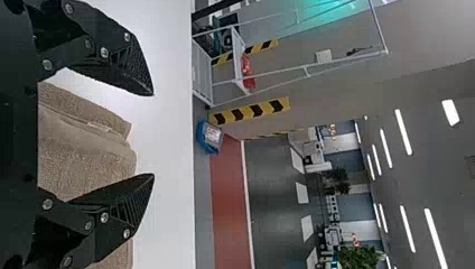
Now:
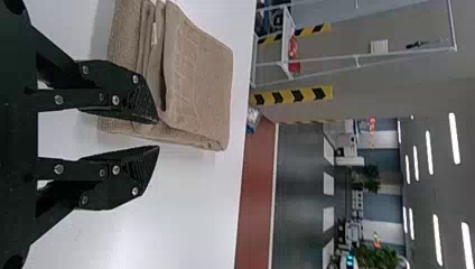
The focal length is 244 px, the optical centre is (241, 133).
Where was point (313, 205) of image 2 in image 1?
[290, 217]
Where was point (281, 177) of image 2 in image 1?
[253, 194]
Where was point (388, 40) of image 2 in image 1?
[330, 50]
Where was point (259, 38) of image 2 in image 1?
[212, 59]
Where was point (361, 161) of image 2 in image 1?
[329, 166]
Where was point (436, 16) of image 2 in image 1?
[366, 25]
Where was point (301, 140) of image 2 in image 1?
[269, 154]
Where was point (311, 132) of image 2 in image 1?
[278, 145]
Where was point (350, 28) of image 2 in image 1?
[295, 42]
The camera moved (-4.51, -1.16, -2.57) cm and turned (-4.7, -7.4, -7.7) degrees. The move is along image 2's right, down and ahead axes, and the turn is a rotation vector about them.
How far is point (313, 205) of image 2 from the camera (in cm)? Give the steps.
Same point in image 1: (290, 217)
Lens distortion: small
Without the rotation = (290, 217) rotated by (4.7, 7.4, 7.7) degrees = (311, 205)
Disparity in x = 311 - 313 = -2 px, too small to triangulate
Depth: about 503.1 cm
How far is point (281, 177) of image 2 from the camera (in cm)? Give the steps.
Same point in image 1: (253, 194)
Lens distortion: small
Without the rotation = (253, 194) rotated by (4.7, 7.4, 7.7) degrees = (277, 177)
Disparity in x = 277 - 281 = -4 px, too small to triangulate
Depth: about 336.3 cm
